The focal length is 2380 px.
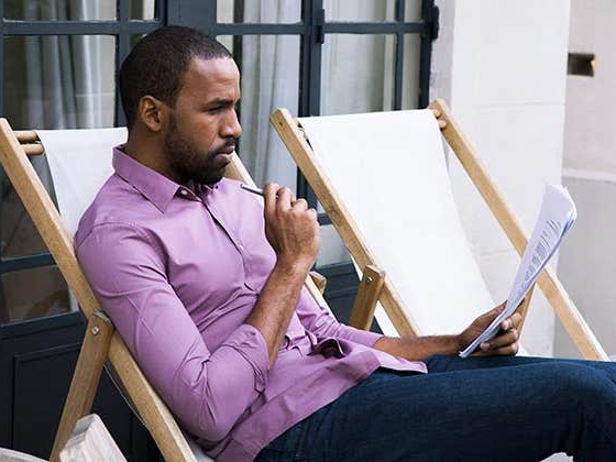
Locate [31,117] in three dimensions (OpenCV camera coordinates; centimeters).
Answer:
(-71, -29, 611)

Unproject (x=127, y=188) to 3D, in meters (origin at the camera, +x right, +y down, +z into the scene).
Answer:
(-0.37, -0.09, 4.82)

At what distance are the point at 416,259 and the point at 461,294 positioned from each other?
0.19m

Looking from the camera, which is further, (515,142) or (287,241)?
(515,142)

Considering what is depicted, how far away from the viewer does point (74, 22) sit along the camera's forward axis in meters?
6.15

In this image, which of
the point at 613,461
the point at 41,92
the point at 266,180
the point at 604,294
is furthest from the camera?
the point at 604,294

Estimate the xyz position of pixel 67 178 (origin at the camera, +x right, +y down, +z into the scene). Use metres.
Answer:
(-0.53, -0.12, 5.30)

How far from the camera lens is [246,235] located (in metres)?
5.02

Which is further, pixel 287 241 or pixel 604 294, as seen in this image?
pixel 604 294

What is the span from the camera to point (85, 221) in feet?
15.6

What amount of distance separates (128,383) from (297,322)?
0.58m

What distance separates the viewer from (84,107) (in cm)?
636

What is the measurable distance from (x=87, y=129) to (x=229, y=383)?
1.54 m

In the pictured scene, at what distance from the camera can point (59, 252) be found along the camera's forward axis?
4833 millimetres

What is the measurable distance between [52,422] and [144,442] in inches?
21.7

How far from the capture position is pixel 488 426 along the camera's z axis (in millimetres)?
4388

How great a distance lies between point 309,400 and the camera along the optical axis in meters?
4.64

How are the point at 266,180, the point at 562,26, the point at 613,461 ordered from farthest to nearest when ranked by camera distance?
the point at 562,26
the point at 266,180
the point at 613,461

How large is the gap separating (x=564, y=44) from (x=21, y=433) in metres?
3.41

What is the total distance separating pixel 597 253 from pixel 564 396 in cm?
955

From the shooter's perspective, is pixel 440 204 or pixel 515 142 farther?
pixel 515 142

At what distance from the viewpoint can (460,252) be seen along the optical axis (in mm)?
6754

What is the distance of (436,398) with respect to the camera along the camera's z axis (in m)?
4.45
